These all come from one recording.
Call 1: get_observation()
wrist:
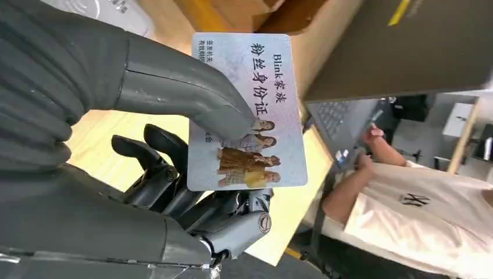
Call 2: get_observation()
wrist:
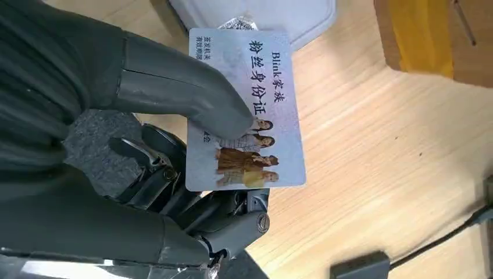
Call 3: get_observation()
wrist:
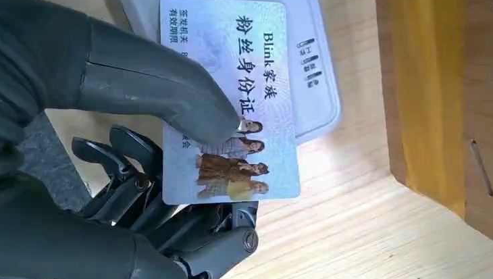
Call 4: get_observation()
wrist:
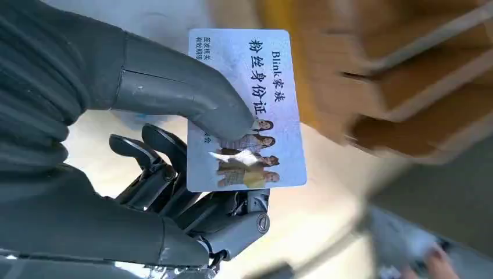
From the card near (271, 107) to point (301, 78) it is 75 mm.
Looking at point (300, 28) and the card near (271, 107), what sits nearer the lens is the card near (271, 107).
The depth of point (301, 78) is 187 mm.
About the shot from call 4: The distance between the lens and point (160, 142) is 141 mm.
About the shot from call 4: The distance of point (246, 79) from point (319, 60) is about 63 mm.
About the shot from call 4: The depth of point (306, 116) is 207 mm.
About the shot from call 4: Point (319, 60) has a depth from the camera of 161 mm.
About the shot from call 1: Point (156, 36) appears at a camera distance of 247 mm.
